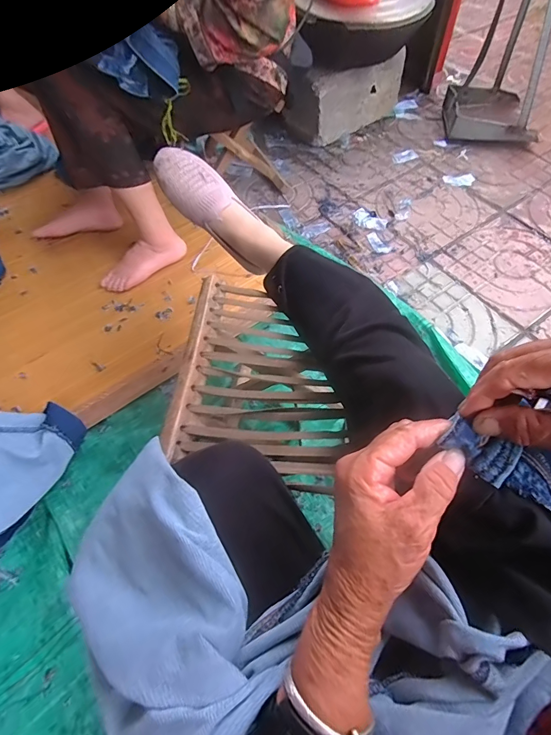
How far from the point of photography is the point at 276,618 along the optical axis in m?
0.25

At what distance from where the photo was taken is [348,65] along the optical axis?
3.461ft

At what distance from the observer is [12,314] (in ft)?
3.11

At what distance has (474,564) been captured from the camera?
0.23 metres

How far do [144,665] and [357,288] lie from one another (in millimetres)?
380

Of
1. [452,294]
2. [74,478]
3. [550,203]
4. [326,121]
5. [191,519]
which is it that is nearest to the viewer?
[191,519]

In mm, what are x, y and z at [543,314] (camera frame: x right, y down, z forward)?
(644, -124, 825)

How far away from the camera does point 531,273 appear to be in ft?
2.91

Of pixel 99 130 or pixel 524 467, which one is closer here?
pixel 524 467

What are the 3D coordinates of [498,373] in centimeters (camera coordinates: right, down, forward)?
(12.5, 0.4, 19.4)

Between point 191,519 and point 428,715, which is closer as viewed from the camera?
point 428,715

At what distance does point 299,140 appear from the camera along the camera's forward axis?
4.136ft

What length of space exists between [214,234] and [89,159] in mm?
401

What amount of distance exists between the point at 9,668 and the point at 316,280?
2.295 feet

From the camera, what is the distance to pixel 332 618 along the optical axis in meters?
0.20

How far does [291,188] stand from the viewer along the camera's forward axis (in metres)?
1.12

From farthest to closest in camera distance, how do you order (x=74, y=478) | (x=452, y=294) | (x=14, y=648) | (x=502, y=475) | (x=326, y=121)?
(x=326, y=121)
(x=452, y=294)
(x=74, y=478)
(x=14, y=648)
(x=502, y=475)

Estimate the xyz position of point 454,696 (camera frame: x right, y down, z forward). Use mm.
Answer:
(104, 188, 200)

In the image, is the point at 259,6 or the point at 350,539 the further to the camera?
the point at 259,6

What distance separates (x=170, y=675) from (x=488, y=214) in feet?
3.96

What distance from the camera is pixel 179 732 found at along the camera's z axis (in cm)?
20.4

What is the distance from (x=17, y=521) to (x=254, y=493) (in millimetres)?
609

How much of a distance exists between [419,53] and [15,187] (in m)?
1.39
